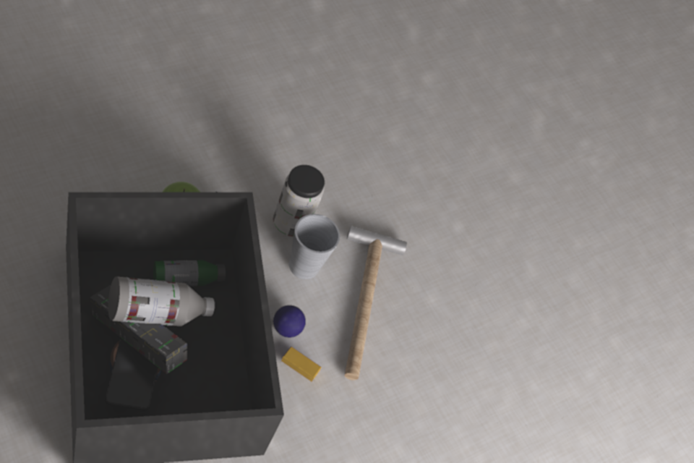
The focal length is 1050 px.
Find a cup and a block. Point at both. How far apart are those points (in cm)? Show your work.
Cup: pixel (314, 239), depth ≈ 188.8 cm
Block: pixel (301, 364), depth ≈ 178.2 cm
Difference in the image plane ≈ 21.3 cm
Depth difference = 188.8 − 178.2 = 10.6 cm
Straight-line distance = √(difference in the image plane² + depth difference²) = √(21.3² + 10.6²) = 23.8 cm
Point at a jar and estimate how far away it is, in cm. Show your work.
Location: (298, 197)
Edge pixels: (280, 194), (316, 206)
Size in the image = √((316 − 280)² + (206 − 194)²) = 38 px
Real size ≈ 6.8 cm
Depth = focal length × real size / size in the image = 1050 × 6.8 / 38 = 187.9 cm
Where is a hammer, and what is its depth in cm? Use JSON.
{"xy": [367, 291], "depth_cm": 188.6}
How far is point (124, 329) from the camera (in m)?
1.671
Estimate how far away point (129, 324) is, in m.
1.664
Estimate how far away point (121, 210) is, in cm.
172.5
